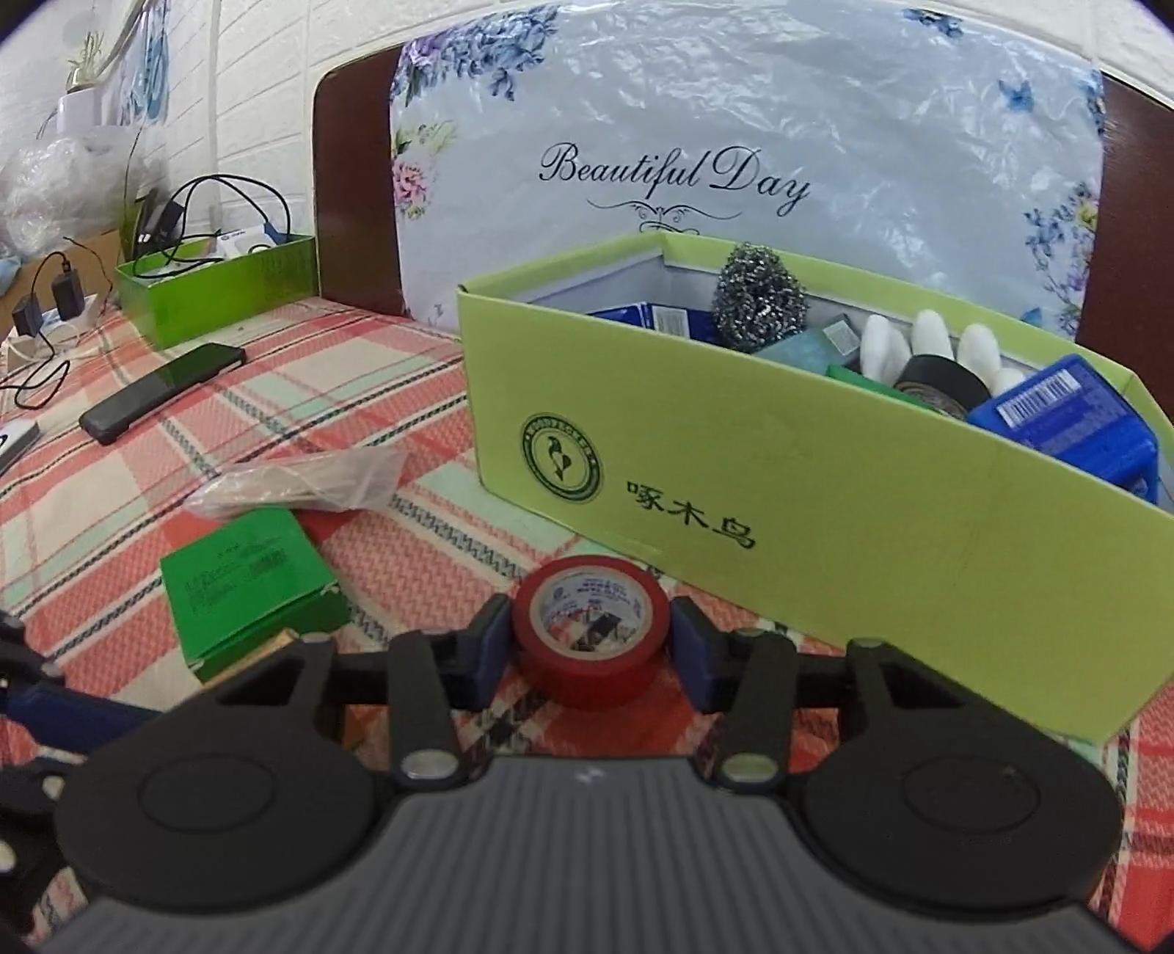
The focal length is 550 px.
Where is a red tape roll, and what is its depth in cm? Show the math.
Position in the image: (588, 617)
Endpoints: (591, 555), (591, 709)
Span in the image = 709 - 555 = 154 px
Physical span ≈ 4.2 cm
Distance = focal length × physical span / span in the image = 550 × 4.2 / 154 = 15.0 cm
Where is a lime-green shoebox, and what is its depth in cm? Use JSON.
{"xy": [841, 511], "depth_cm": 14.0}
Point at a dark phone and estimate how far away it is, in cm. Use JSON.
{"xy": [210, 359], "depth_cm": 35.8}
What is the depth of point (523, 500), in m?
0.222
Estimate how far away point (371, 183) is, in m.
0.416
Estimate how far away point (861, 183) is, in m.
0.222
